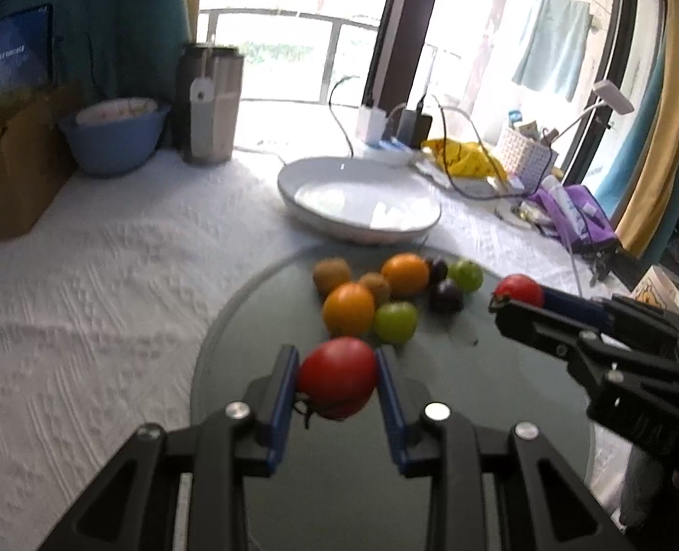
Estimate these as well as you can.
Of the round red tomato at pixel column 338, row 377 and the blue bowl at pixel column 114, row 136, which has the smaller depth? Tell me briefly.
The round red tomato is closer.

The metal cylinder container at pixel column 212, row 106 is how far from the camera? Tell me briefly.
The camera is 290 millimetres from the metal cylinder container at pixel column 212, row 106.

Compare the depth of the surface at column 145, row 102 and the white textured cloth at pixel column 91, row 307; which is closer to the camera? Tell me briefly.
It's the white textured cloth at pixel column 91, row 307.

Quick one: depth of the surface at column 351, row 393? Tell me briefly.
Its depth is about 100 millimetres.

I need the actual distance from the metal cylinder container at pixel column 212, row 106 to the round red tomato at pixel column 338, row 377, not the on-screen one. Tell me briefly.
It comes to 335 millimetres.

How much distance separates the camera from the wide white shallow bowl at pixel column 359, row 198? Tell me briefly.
The depth is 341 millimetres.

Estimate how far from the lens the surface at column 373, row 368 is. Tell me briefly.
The depth is 107 millimetres.

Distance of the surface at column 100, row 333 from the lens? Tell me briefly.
Roughly 154 millimetres from the viewpoint.

